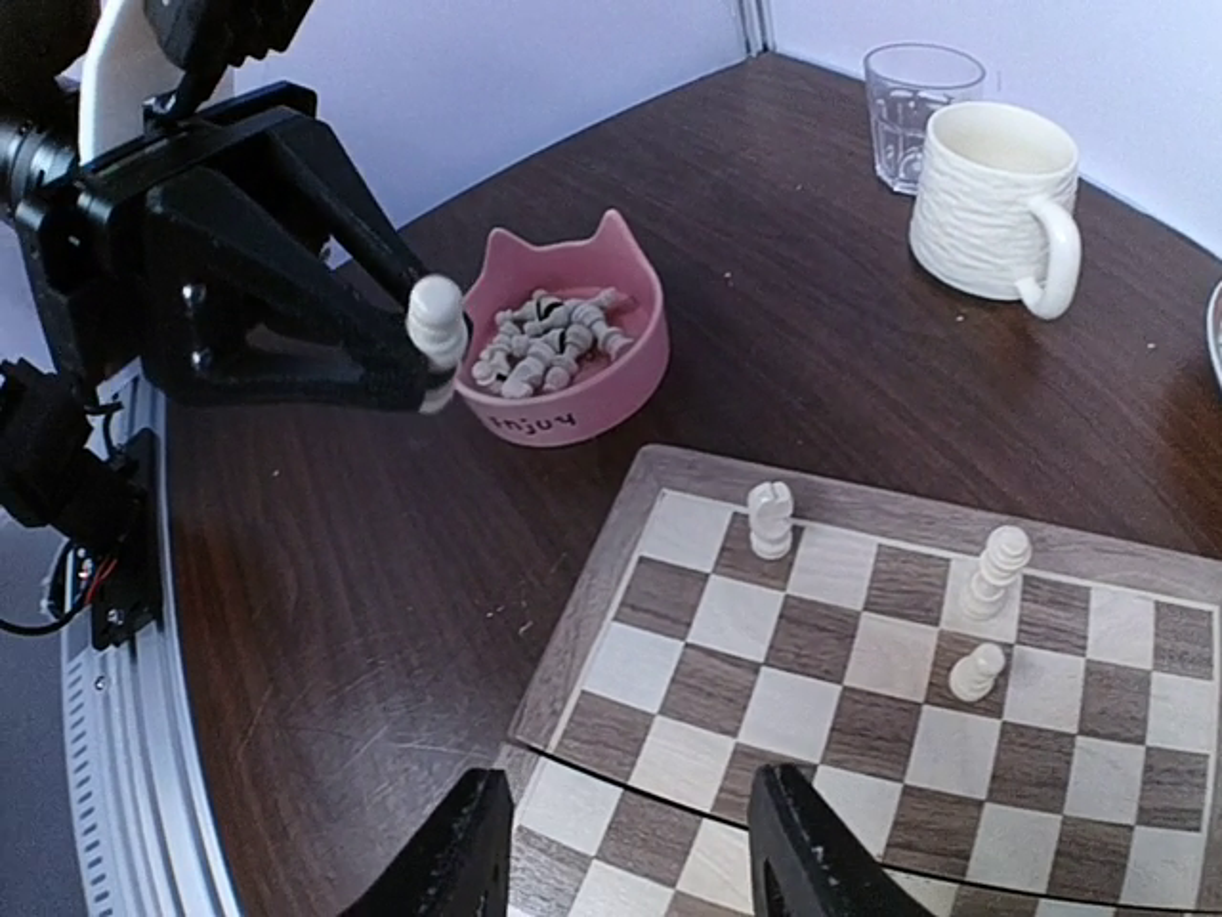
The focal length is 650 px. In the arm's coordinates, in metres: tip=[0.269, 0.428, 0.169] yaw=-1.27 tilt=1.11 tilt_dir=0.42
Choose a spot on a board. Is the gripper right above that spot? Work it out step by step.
Board: pixel (701, 660)
Going straight down, the gripper lands at: (720, 848)
Gap right in the image ~ -0.003 m
Gap up in the image ~ 0.070 m
Image right, in the arm's axes = (cos(yaw), sin(yaw)) = (cos(-1.27), sin(-1.27)) = (0.296, -0.955)
Image up, in the arm's axes = (-sin(yaw), cos(yaw)) = (0.955, 0.296)
Move = gap right * image right + gap up * image up = -0.003 * (0.296, -0.955) + 0.070 * (0.955, 0.296) = (0.066, 0.024) m
Goal = tip + move = (0.269, 0.428) + (0.066, 0.024) = (0.335, 0.452) m
Distance to move = sqrt(0.066**2 + 0.024**2) = 0.070 m
Lined up (within 0.02 m)? 0.070 >= 0.02, so no
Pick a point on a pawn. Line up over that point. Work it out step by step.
Pawn: pixel (974, 677)
Going straight down, the gripper lands at: (720, 848)
Gap right in the image ~ 0.092 m
Gap up in the image ~ 0.043 m
Image right, in the arm's axes = (cos(yaw), sin(yaw)) = (cos(-1.27), sin(-1.27)) = (0.296, -0.955)
Image up, in the arm's axes = (-sin(yaw), cos(yaw)) = (0.955, 0.296)
Move = gap right * image right + gap up * image up = 0.092 * (0.296, -0.955) + 0.043 * (0.955, 0.296) = (0.068, -0.075) m
Goal = tip + move = (0.269, 0.428) + (0.068, -0.075) = (0.337, 0.353) m
Distance to move = sqrt(0.068**2 + (-0.075)**2) = 0.101 m
Already lined up (within 0.02 m)? 0.101 >= 0.02, so no
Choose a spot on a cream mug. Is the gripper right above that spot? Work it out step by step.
Cream mug: pixel (995, 230)
Going straight down, the gripper lands at: (720, 848)
Gap right in the image ~ 0.181 m
Gap up in the image ~ 0.260 m
Image right, in the arm's axes = (cos(yaw), sin(yaw)) = (cos(-1.27), sin(-1.27)) = (0.296, -0.955)
Image up, in the arm's axes = (-sin(yaw), cos(yaw)) = (0.955, 0.296)
Move = gap right * image right + gap up * image up = 0.181 * (0.296, -0.955) + 0.260 * (0.955, 0.296) = (0.302, -0.096) m
Goal = tip + move = (0.269, 0.428) + (0.302, -0.096) = (0.571, 0.332) m
Distance to move = sqrt(0.302**2 + (-0.096)**2) = 0.317 m
Lined up (within 0.02 m)? 0.317 >= 0.02, so no
